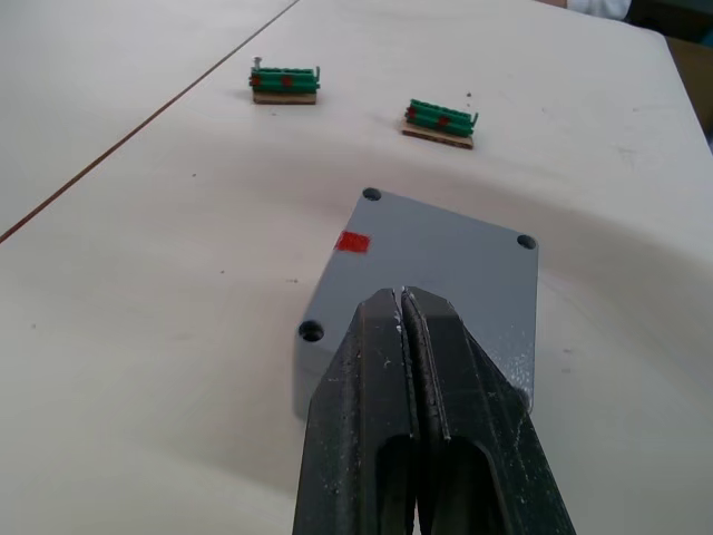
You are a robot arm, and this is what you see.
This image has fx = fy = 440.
For this image, determine the depth of pixel (339, 285). Roughly is fine.
Answer:
6 inches.
What depth does the camera see pixel (481, 177) at? Roughly is fine.
Answer:
11 inches.
Work out how far the lid located at (440, 262) is from the camera's viewpoint. Roughly is fine.
Answer:
6 inches.
i need the depth for pixel (273, 429)
Roughly is fine.
Answer:
6 inches.
Could you check if pixel (461, 107) is closer to the camera than 30 inches? Write 1 for yes and 0 for no.
Answer:
1
In terms of distance from the camera, by what margin does pixel (407, 104) exceed pixel (453, 255)? Roughly is fine.
Answer:
7 inches.
Camera-to-pixel (207, 23) range? Roughly is fine.
Answer:
14 inches.
